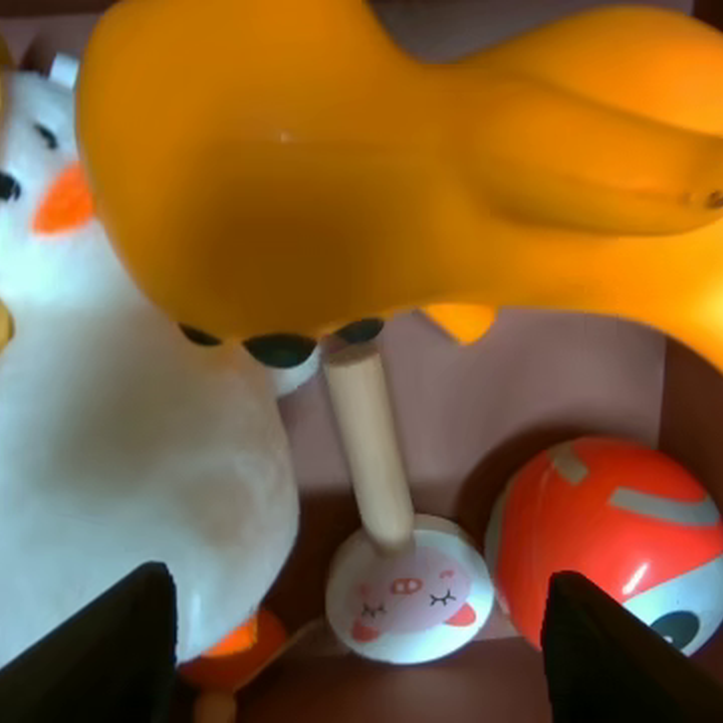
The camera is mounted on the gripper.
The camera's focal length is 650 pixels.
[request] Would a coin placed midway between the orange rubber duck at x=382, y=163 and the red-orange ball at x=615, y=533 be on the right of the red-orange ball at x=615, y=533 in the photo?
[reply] no
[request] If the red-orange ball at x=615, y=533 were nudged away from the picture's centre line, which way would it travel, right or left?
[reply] right
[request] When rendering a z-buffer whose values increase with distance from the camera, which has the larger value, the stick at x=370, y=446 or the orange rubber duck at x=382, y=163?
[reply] the stick
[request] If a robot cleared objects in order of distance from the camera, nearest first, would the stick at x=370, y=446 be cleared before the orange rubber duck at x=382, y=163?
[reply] no
